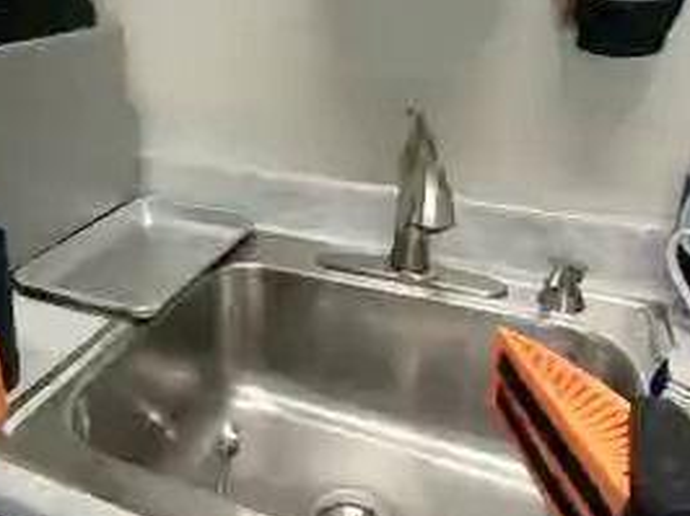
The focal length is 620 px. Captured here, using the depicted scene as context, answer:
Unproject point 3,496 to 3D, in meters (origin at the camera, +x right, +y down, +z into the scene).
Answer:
(-0.293, 0.207, 0.509)

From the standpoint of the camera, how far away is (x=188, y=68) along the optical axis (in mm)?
926

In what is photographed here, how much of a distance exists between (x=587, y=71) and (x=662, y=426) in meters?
0.74

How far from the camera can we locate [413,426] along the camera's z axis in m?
0.85

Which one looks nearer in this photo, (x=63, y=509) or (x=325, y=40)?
(x=63, y=509)

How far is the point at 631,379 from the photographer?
27.83 inches

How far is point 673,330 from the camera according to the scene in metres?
0.78

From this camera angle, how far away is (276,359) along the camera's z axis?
882 millimetres

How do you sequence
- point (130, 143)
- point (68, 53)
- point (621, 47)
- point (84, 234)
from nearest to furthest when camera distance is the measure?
point (621, 47)
point (68, 53)
point (84, 234)
point (130, 143)

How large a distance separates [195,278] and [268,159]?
24.6 cm

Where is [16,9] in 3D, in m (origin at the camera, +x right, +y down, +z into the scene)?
(-0.426, -0.325, 0.728)

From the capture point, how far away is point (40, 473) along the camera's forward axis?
0.52 meters

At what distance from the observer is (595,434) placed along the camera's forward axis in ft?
0.47

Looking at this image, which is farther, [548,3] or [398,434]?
[398,434]

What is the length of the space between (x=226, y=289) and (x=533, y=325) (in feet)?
1.28

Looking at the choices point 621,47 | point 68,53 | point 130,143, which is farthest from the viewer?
point 130,143

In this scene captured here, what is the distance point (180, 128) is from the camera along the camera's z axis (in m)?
0.97

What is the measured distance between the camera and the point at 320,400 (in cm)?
87.4

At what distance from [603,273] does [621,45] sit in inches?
11.69

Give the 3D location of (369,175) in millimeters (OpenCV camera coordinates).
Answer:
(33, -124, 925)

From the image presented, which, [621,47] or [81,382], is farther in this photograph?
[621,47]

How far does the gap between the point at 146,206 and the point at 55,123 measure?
220mm

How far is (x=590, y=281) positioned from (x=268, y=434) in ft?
1.53
